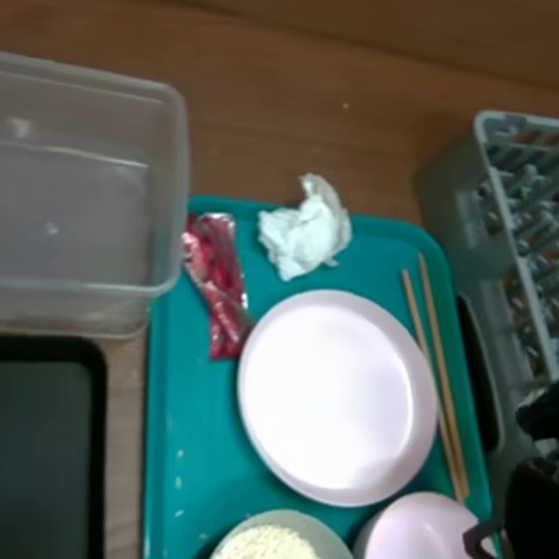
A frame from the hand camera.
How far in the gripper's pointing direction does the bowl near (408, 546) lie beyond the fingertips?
About 23.9 cm.
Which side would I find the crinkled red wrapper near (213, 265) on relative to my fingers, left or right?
My answer: left.
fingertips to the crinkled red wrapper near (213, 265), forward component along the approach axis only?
That'd be 37.8 cm.
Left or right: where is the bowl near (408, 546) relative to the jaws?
My answer: right.
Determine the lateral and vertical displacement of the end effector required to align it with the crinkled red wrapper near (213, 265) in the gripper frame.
The gripper should go 2.9 cm to the left and 13.0 cm down.
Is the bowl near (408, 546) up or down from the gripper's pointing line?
In the end effector's frame, pointing straight at the bowl near (408, 546) requires the gripper to move down.
